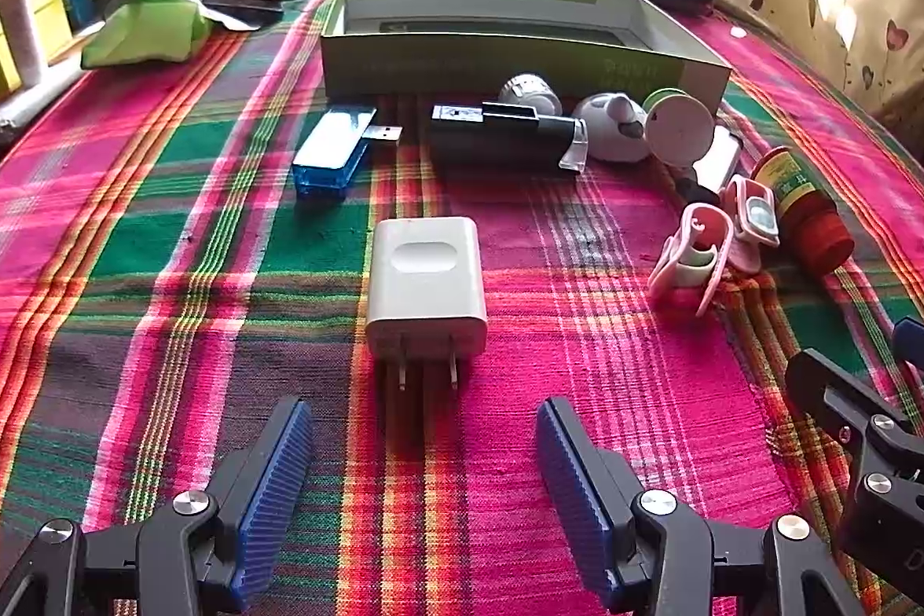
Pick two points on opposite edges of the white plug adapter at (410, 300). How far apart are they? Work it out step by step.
Actual size ≈ 3.1 cm
Edge pixels: (368, 302), (484, 299)
Size in the image = sqrt((484 - 368)^2 + (302 - 299)^2) = 116 px
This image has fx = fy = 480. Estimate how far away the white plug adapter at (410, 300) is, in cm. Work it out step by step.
Depth = focal length * actual size / size in the image = 480 * 3.1 / 116 = 12.8 cm
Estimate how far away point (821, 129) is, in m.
0.26
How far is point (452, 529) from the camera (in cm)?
10.5
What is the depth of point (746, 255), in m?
0.17
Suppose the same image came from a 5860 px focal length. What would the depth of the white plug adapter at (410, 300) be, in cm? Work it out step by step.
Depth = focal length * actual size / size in the image = 5860 * 3.1 / 116 = 156.6 cm
